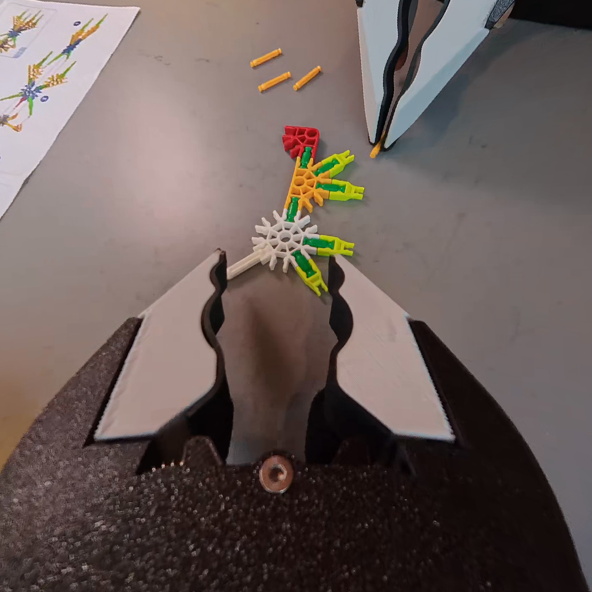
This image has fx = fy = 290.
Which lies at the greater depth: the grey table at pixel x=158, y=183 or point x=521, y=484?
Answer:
the grey table at pixel x=158, y=183
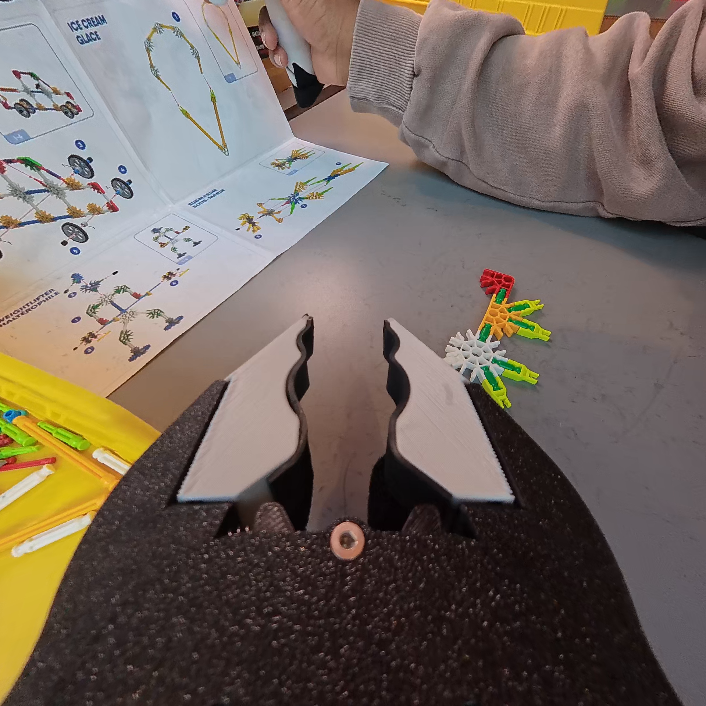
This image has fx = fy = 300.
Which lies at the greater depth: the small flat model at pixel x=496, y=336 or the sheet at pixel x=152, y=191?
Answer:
the sheet
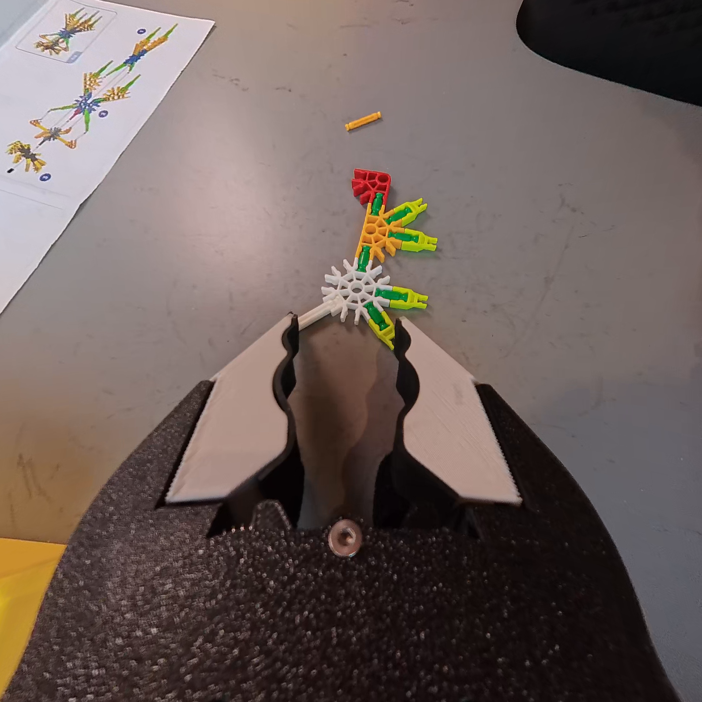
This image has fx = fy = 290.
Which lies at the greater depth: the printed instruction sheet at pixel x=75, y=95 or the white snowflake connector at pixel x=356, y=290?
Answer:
the printed instruction sheet
